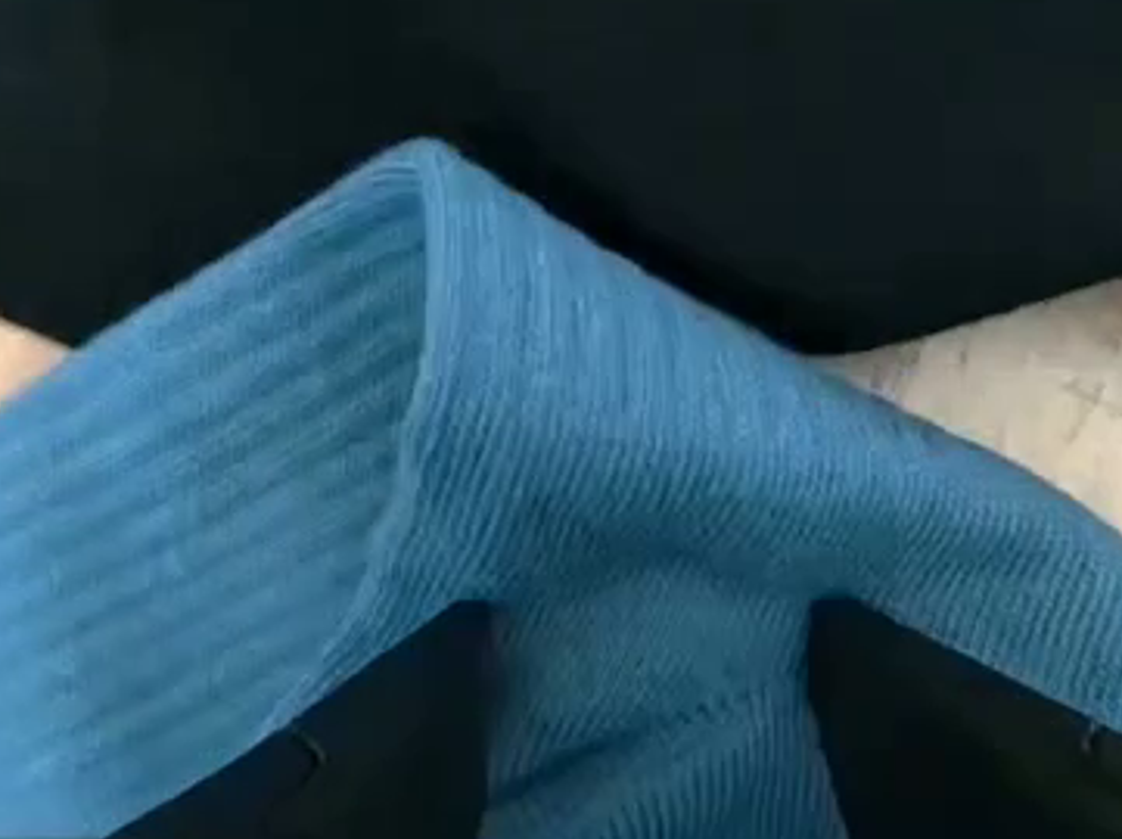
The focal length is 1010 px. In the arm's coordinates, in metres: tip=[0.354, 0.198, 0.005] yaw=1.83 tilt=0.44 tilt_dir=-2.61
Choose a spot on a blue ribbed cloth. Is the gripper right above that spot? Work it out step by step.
Blue ribbed cloth: pixel (579, 554)
Where the gripper would land: (648, 638)
Offset right in the picture ≈ -0.006 m
Offset up in the picture ≈ 0.009 m
Picture right, in the arm's axes = (cos(yaw), sin(yaw)) = (cos(1.83), sin(1.83)) = (-0.256, 0.967)
Picture up, in the arm's axes = (-sin(yaw), cos(yaw)) = (-0.967, -0.256)
Move = offset right * picture right + offset up * picture up = -0.006 * (-0.256, 0.967) + 0.009 * (-0.967, -0.256) = (-0.007, -0.008) m
Target = tip + move = (0.354, 0.198) + (-0.007, -0.008) = (0.347, 0.190) m
Length of the move = sqrt((-0.007)^2 + (-0.008)^2) = 0.011 m
Lined up (within 0.02 m)? 0.011 < 0.02, so yes
